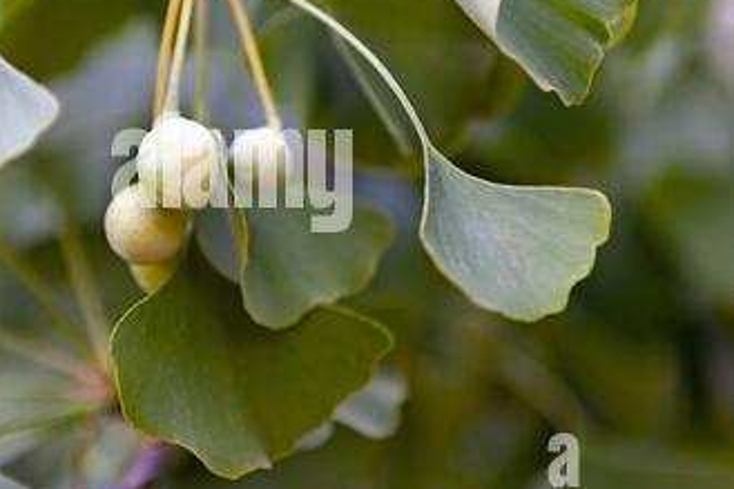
(1) how wide would u say the ginkgo seed at (179, 161) is
Round it. Reply in plain English.
Solution: The breadth of the ginkgo seed at (179, 161) is about 2 cm.
(2) how wide would u say the green foliage at (235, 371) is
Round it. Reply in plain English.
Solution: The breadth of the green foliage at (235, 371) is about 6 cm.
(3) How long is the cluster of seeds physically? Round it. Reply in plain English.
Solution: The actual length of the cluster of seeds is close to 5 cm.
(4) How far is the ginkgo seed at (179, 161) from me, looking through this camera? Round it. Reply in plain English.
Solution: The range from the camera to the ginkgo seed at (179, 161) is 51 cm.
